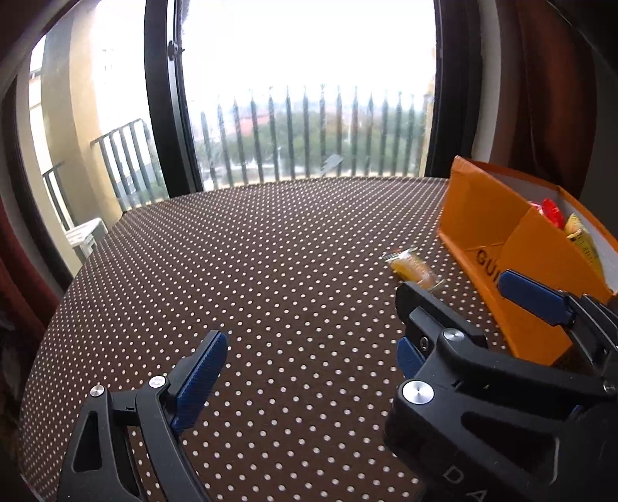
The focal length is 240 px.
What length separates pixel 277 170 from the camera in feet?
1.93

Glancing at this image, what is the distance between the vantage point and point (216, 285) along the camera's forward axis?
0.758 ft

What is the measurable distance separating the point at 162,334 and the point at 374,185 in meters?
0.41

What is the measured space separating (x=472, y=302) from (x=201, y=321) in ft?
0.87

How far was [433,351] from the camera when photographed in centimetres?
7.2

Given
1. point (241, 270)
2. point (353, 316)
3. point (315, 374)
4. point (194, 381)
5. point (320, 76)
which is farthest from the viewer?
point (320, 76)

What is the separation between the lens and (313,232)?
29.6 centimetres

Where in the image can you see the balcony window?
[309,97]

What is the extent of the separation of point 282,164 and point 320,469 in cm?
62.1

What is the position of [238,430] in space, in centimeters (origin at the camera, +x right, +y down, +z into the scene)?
(-5.0, 10.7, 12.7)

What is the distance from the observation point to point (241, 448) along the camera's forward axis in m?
0.12

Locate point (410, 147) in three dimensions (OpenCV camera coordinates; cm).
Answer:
(27.8, -35.2, 58.0)

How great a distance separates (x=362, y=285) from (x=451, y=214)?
0.17 m

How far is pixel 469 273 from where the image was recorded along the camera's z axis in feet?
0.76

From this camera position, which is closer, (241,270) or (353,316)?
(353,316)

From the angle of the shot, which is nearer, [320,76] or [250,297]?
[250,297]

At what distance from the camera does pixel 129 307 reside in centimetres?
20.7

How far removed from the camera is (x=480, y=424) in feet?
0.13

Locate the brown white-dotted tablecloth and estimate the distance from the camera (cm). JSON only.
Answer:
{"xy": [270, 294], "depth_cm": 22.1}
